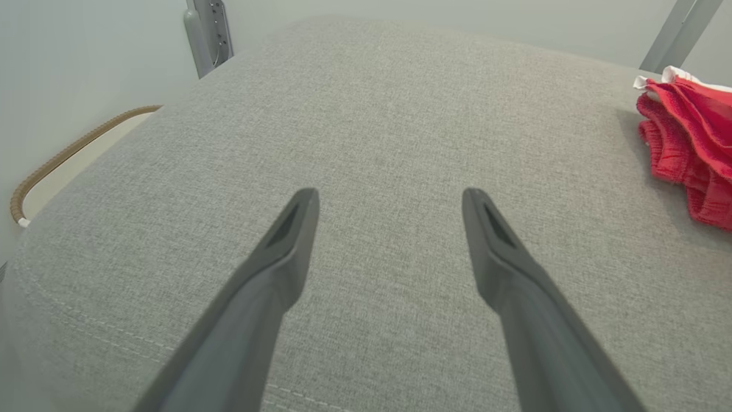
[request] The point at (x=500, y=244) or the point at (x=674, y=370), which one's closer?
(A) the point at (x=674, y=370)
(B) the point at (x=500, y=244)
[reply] (B)
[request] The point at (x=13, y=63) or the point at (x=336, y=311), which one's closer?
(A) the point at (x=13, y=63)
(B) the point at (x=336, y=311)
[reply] (B)
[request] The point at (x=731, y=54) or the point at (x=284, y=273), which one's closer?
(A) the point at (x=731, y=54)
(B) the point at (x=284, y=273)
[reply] (B)
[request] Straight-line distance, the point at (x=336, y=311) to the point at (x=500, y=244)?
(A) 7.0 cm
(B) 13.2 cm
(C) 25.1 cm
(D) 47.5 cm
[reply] (B)
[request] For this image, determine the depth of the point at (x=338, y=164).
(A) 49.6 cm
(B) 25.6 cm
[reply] (B)
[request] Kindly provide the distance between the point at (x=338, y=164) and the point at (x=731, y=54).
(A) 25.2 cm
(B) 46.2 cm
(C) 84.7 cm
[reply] (C)
